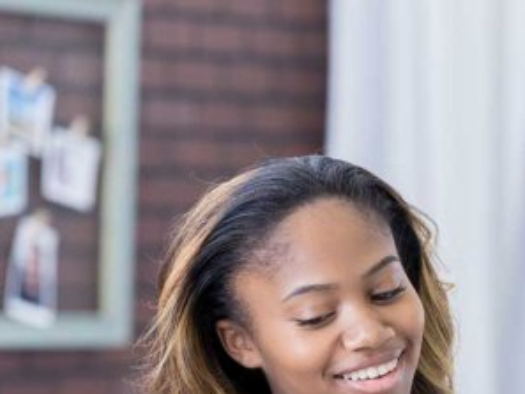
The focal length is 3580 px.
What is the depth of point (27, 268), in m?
4.731
